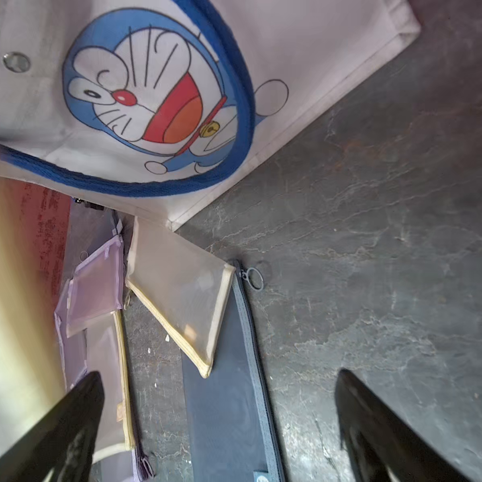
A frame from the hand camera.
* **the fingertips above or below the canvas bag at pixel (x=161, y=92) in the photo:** Below.
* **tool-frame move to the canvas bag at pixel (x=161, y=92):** Left by 4.0 centimetres, up by 8.7 centimetres, forward by 15.6 centimetres.
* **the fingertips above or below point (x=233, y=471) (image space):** Above.
